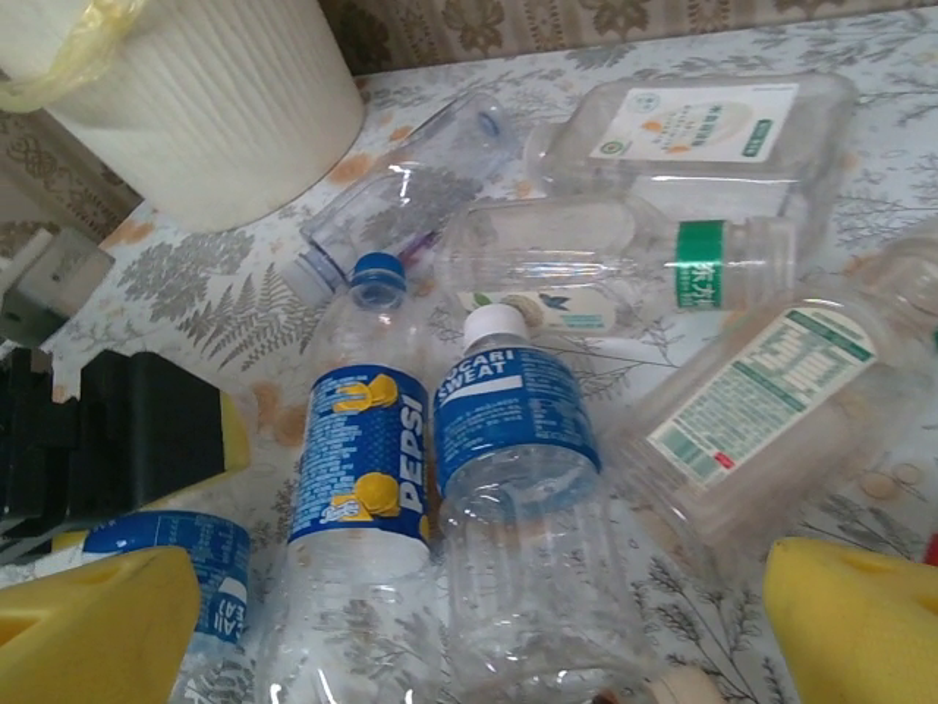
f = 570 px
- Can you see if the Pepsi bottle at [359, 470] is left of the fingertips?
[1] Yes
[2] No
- 1
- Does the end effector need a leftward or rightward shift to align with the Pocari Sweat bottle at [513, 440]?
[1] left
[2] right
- 2
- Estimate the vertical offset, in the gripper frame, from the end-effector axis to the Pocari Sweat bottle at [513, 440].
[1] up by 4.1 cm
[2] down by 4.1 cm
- 2
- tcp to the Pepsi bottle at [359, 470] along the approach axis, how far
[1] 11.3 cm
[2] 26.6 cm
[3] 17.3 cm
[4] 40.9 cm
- 1
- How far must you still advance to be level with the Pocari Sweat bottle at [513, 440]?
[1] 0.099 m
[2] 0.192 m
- 1
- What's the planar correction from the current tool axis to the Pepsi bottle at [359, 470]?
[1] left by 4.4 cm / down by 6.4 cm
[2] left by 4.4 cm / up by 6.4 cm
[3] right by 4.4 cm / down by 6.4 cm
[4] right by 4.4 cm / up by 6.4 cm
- 1
